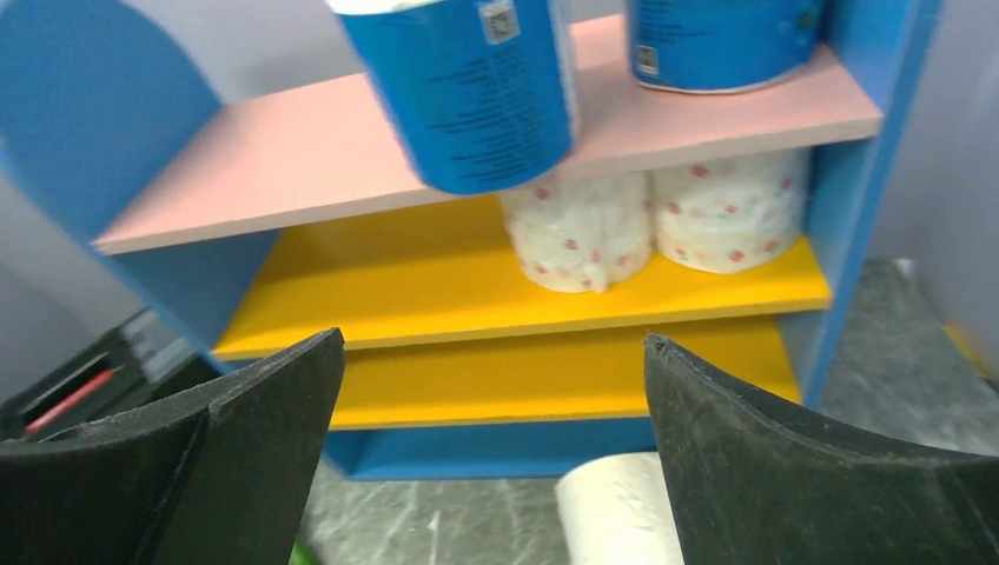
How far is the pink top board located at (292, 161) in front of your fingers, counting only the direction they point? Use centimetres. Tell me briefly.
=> 21.9 centimetres forward.
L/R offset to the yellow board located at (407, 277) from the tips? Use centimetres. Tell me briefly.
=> Something like 8.4 centimetres left.
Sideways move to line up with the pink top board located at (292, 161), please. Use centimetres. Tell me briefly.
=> Roughly 15.1 centimetres left.
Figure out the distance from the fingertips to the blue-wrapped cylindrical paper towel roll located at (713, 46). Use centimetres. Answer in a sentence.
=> The blue-wrapped cylindrical paper towel roll located at (713, 46) is 21.4 centimetres away.
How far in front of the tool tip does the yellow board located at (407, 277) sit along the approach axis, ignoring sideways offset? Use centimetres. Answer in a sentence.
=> It's 20.7 centimetres.
